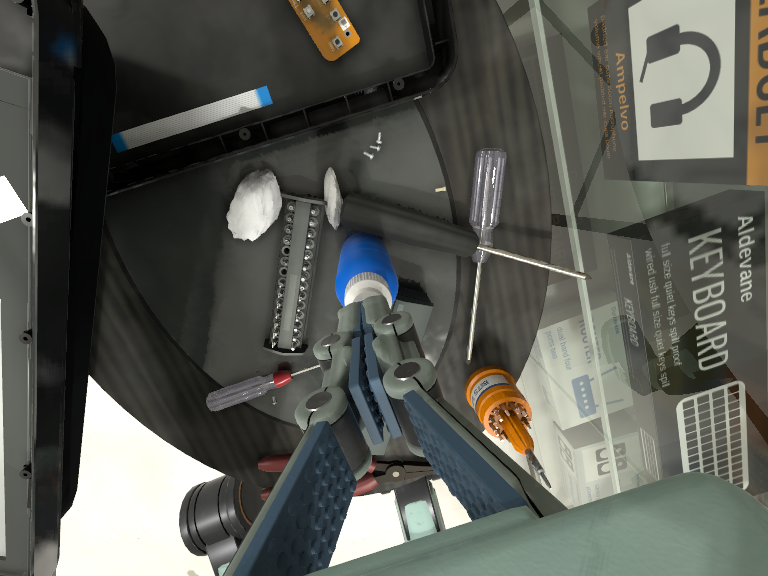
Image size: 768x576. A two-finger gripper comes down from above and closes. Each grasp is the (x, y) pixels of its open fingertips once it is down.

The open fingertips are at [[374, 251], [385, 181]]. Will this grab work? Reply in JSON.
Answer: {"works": true}

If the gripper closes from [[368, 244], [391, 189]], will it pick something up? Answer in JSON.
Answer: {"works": true}

